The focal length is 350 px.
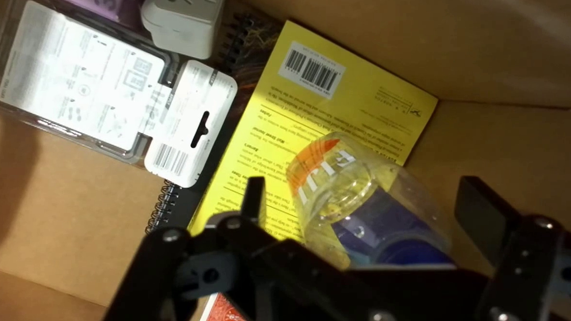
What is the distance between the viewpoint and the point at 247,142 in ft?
0.922

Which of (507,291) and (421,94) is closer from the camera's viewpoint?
(507,291)

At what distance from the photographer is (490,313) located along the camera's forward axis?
70 millimetres

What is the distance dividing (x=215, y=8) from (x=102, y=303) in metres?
0.287

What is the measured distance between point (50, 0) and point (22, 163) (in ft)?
0.450

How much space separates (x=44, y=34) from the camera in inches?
10.50

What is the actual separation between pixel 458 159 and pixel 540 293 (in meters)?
0.173

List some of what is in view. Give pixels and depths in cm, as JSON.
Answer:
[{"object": "yellow book", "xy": [300, 127], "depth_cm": 28.1}, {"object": "box", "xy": [521, 150], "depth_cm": 18.5}, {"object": "black spiral notebook", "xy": [184, 206], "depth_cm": 31.3}]

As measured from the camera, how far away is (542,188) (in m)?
0.164

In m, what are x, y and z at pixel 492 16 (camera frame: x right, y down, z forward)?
(0.073, -0.051, 0.122)

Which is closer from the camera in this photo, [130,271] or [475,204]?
[130,271]

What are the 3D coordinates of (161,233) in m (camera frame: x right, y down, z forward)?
(-0.037, 0.022, 0.108)

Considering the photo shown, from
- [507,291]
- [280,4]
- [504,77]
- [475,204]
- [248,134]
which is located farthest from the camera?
[248,134]

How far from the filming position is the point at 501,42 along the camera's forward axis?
0.138m

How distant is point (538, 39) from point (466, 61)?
55 millimetres

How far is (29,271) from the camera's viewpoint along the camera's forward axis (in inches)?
12.94

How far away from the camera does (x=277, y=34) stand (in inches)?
11.51

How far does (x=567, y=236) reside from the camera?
0.112m
